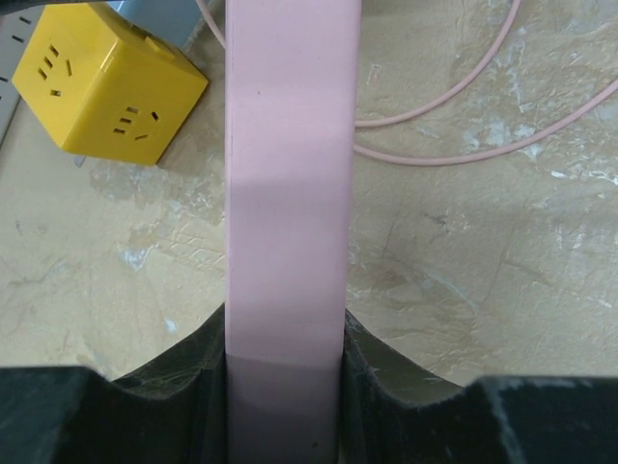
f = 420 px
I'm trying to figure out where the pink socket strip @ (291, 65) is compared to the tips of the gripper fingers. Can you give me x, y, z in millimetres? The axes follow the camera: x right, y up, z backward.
(2, 60, 65)
